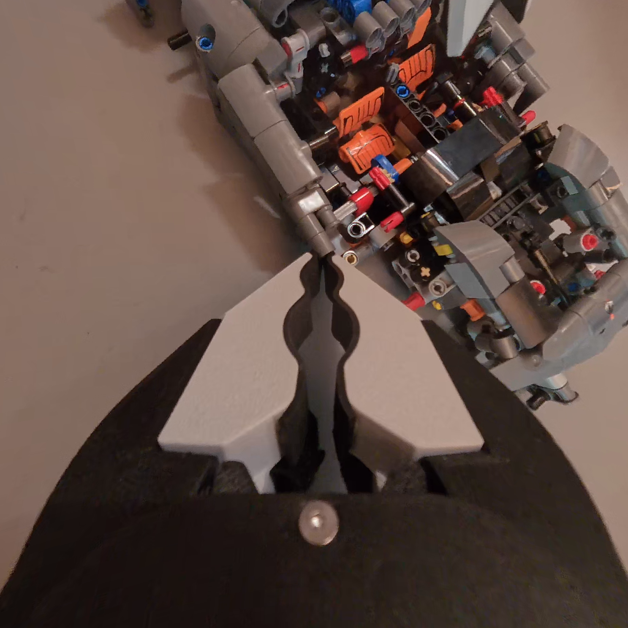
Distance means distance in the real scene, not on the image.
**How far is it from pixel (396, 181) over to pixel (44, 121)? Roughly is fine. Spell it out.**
Sixteen centimetres.

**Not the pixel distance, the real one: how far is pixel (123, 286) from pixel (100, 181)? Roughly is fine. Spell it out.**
Five centimetres.

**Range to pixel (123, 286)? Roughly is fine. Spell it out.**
Fifteen centimetres.

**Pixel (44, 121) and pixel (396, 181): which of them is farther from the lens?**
Pixel (44, 121).

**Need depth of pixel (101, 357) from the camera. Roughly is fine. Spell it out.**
Fourteen centimetres.

